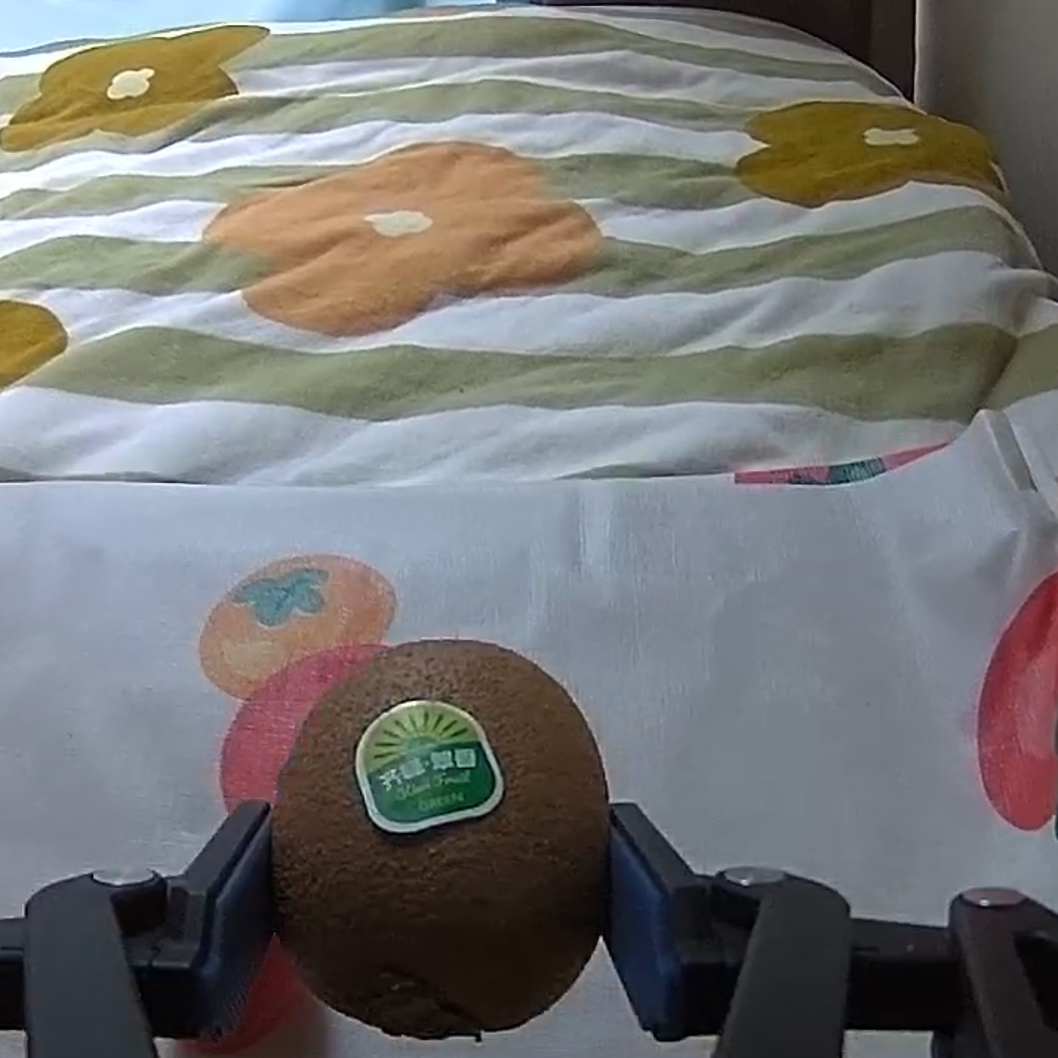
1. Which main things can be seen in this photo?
kiwi, gripper jaws, fruit-print cloth, striped floral bedding
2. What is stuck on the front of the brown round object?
a green and white label sticker
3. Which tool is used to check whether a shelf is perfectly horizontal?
a spirit level
4. How far is the kiwi at (440,840) from where the picture was taken? (in inches)
4.7
5. Quick check: width of the kiwi at (440,840)? (in inches)
1.6
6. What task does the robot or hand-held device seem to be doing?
gripping a piece of fruit
